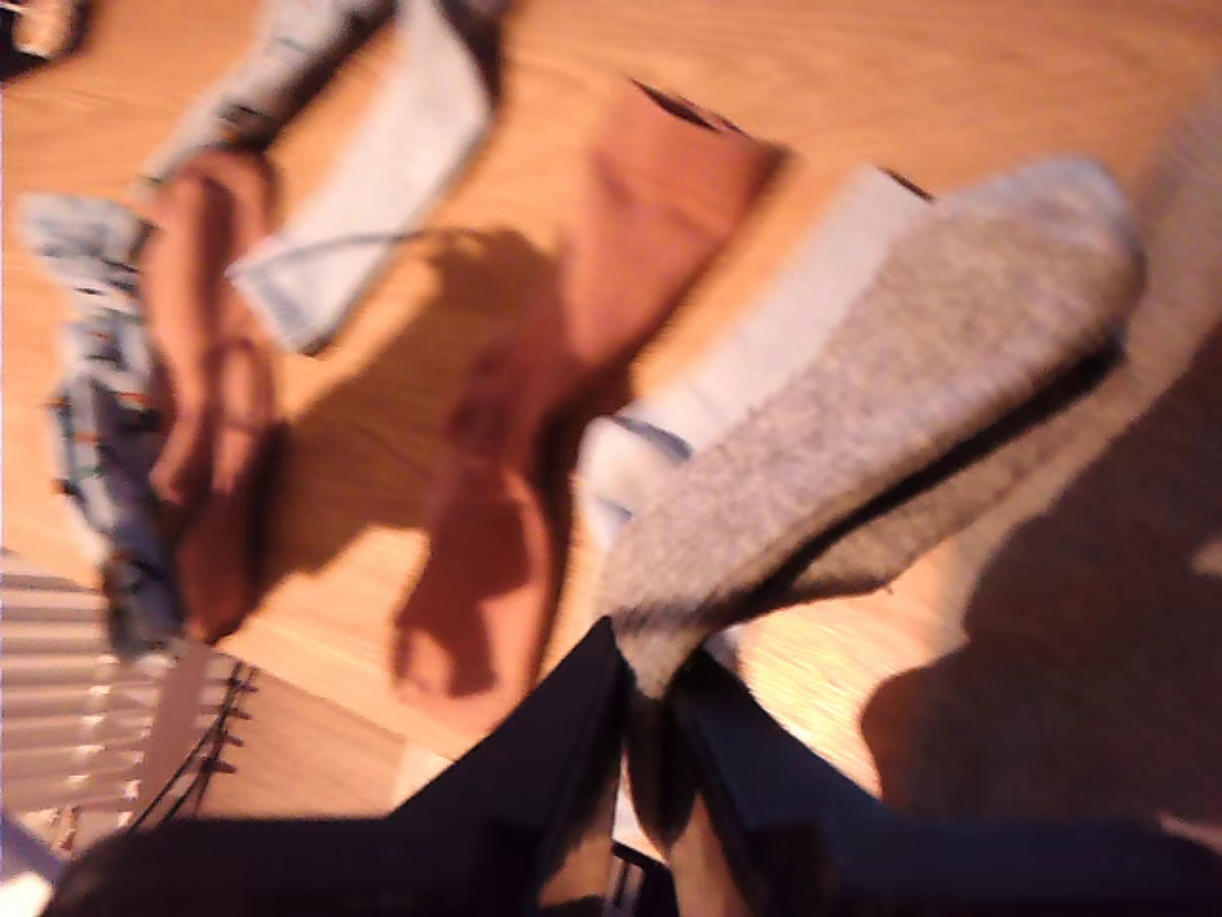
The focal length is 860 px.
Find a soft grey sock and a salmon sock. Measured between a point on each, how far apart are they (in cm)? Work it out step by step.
Soft grey sock: pixel (634, 447), depth ≈ 29.2 cm
Salmon sock: pixel (676, 176), depth ≈ 31.4 cm
Offset in the image plane ≈ 10.0 cm
Depth offset = 31.4 - 29.2 = 2.2 cm
Distance = √(offset in the image plane² + depth offset²) = √(10.0² + 2.2²) = 10.2 cm
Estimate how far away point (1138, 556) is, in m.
0.234
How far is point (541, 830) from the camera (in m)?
0.073
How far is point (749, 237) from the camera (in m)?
0.317
